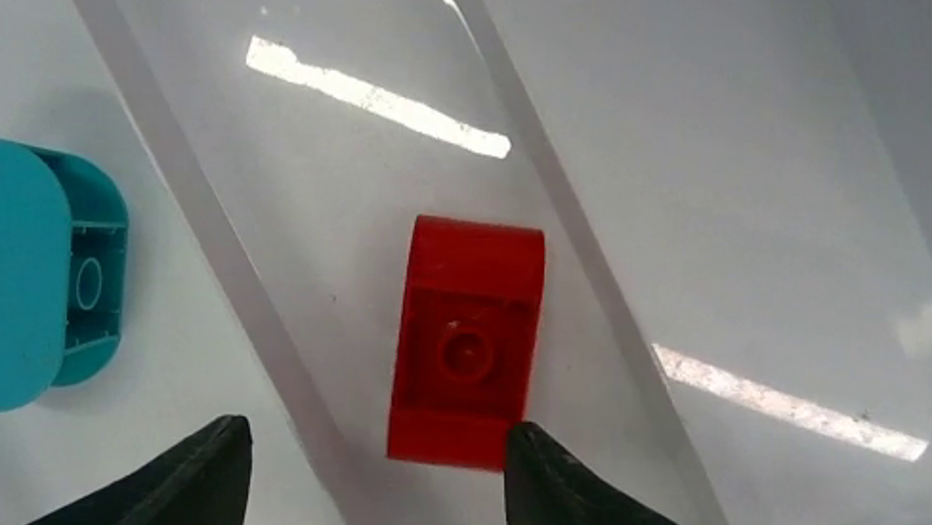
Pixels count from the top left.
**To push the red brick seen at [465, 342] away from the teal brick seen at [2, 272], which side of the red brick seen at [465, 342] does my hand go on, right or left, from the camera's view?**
left

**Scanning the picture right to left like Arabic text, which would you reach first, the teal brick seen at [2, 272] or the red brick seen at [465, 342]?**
the red brick

